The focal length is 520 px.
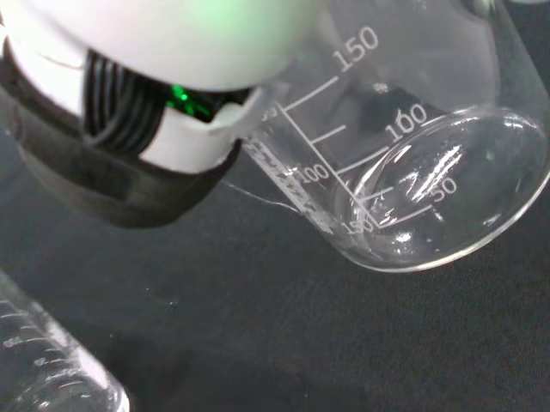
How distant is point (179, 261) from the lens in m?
0.286

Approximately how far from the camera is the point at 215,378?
0.736 feet

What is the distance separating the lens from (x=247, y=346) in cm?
23.1

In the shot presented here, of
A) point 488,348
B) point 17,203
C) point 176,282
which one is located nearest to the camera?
point 488,348

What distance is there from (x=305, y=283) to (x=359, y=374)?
0.054 meters

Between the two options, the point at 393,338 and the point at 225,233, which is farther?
the point at 225,233

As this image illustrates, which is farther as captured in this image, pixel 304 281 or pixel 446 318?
pixel 304 281

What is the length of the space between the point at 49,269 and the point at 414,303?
0.216m

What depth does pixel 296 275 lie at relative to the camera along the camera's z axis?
0.252 metres

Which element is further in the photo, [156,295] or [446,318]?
[156,295]

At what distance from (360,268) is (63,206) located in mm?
222

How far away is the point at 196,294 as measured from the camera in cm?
26.3

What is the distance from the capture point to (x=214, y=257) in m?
0.279

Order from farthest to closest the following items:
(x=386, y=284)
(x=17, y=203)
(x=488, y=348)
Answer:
(x=17, y=203)
(x=386, y=284)
(x=488, y=348)

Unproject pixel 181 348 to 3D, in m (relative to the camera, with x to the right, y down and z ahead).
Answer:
(-0.044, 0.065, 0.241)

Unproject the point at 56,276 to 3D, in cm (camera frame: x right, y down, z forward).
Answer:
(-12.9, 4.1, 30.8)

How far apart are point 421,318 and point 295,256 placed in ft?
0.235

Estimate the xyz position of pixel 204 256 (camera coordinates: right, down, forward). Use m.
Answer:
(-0.039, 0.027, 0.282)

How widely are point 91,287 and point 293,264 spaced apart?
117mm

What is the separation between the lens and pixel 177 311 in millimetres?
259

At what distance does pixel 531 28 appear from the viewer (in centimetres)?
33.6

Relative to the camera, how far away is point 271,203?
298mm
